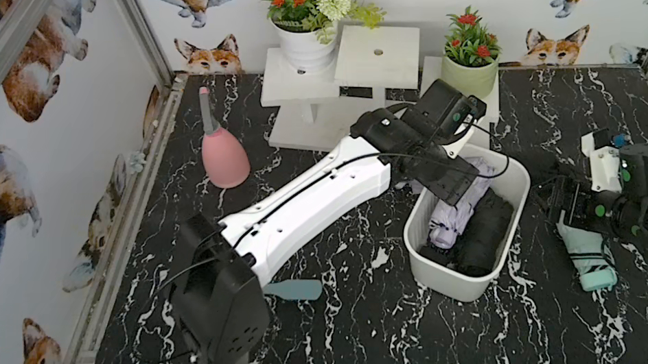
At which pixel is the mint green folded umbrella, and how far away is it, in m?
(587, 250), 0.901 m
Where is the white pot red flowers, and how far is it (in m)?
(303, 24), 0.905 m
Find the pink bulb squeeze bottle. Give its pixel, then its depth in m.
(226, 164), 0.998 m
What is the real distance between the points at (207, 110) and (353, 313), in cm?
44.1
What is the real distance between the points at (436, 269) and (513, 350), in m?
0.20
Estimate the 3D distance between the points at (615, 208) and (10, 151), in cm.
85.5
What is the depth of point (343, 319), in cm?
87.0
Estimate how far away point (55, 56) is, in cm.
85.7
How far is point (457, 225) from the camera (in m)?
0.86
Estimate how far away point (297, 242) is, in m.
0.50
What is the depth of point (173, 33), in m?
1.18
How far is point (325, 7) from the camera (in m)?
0.92
